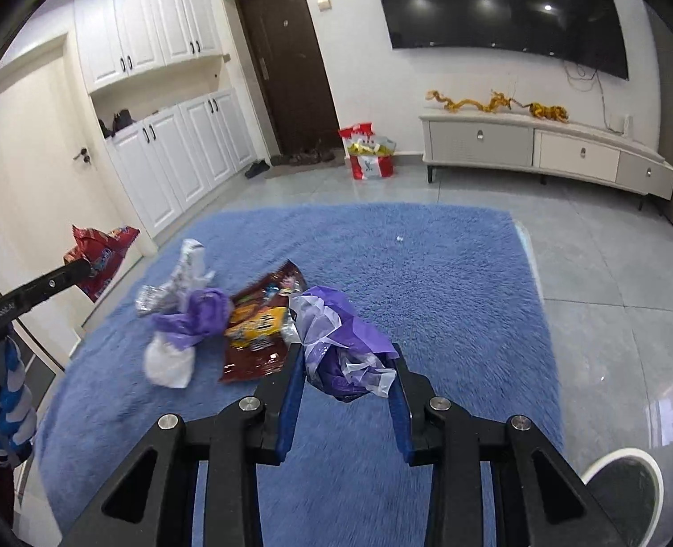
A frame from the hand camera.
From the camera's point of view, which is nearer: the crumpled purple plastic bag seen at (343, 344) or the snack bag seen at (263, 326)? The crumpled purple plastic bag, by the look of it.
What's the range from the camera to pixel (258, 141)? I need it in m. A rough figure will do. 2.52 meters from the camera.
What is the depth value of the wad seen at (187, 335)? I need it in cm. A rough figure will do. About 23 centimeters from the camera.
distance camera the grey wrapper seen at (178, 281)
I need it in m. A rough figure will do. Close to 0.29 meters.
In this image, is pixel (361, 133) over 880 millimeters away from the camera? Yes.
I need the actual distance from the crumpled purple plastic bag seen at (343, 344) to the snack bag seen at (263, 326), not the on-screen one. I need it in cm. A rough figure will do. Somewhere around 12 centimeters.
